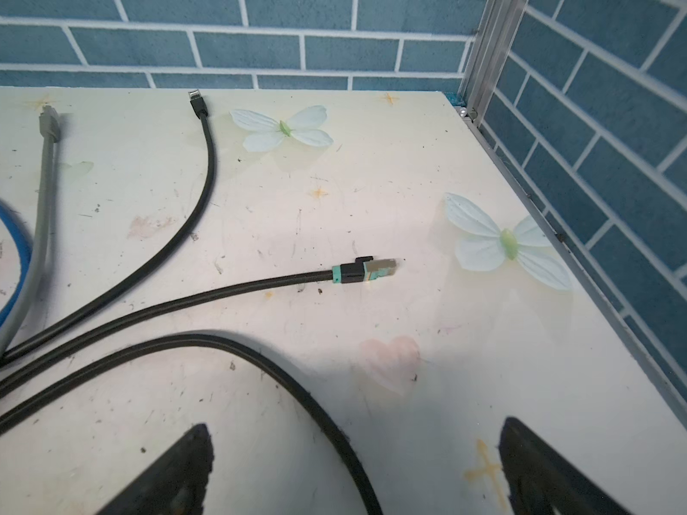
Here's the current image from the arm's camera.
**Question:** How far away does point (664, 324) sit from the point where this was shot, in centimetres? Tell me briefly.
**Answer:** Depth: 21.7 centimeters.

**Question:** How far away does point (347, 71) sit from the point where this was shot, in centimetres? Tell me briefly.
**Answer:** Depth: 39.5 centimeters.

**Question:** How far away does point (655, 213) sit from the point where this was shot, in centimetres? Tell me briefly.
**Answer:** Depth: 22.0 centimeters.

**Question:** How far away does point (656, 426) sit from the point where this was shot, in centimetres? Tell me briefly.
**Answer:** Depth: 15.2 centimeters.

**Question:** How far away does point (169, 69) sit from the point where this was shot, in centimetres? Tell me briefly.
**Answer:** Depth: 37.0 centimeters.

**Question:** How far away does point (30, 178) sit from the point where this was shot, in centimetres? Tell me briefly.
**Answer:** Depth: 24.6 centimeters.

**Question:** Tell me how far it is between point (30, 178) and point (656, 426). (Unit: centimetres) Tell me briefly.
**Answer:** About 46.4 centimeters.

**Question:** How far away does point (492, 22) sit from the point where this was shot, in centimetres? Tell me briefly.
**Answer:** About 35.9 centimeters.

